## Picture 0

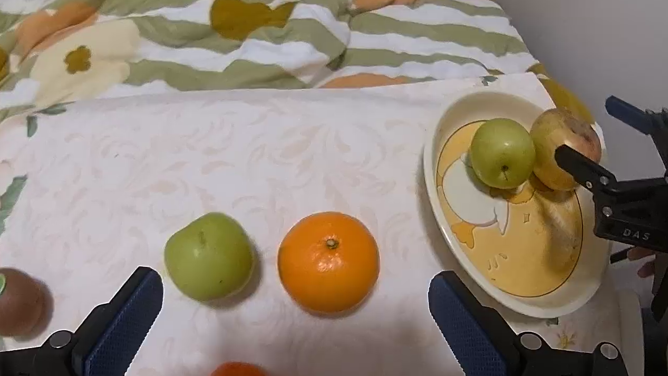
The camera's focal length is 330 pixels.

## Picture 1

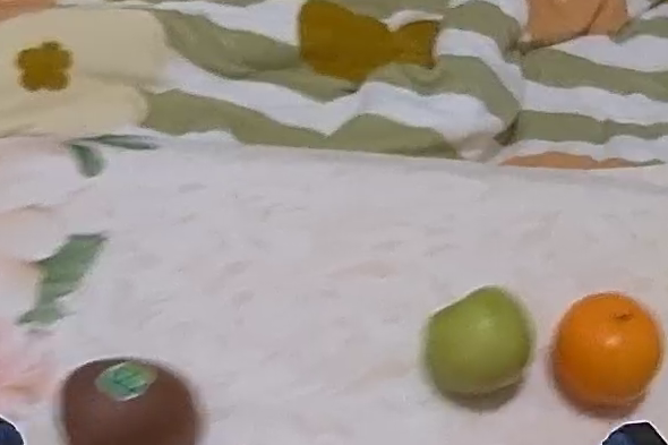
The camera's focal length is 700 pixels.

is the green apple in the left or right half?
right

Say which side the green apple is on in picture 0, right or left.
left

